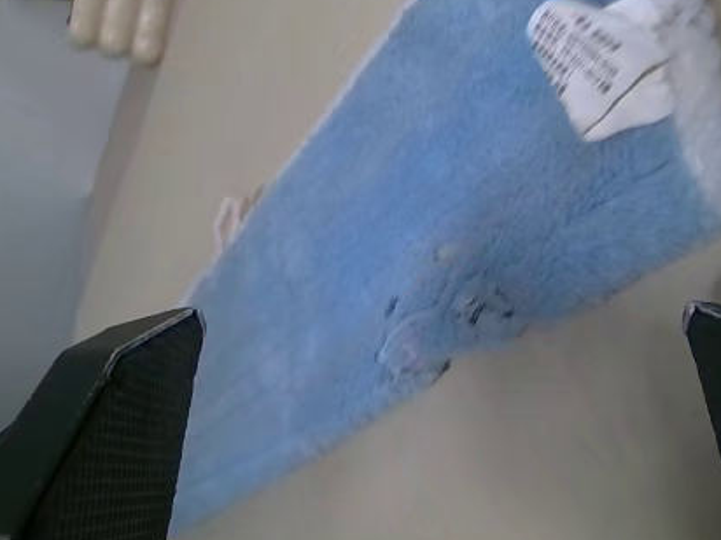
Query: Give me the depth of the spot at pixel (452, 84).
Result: 0.176 m
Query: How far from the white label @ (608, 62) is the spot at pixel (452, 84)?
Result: 0.057 m
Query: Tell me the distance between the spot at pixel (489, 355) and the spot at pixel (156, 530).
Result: 0.091 m
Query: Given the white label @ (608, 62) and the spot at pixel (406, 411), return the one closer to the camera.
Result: The white label @ (608, 62)
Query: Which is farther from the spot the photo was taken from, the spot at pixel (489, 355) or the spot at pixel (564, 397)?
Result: The spot at pixel (489, 355)
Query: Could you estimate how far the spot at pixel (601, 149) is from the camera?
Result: 0.126 m
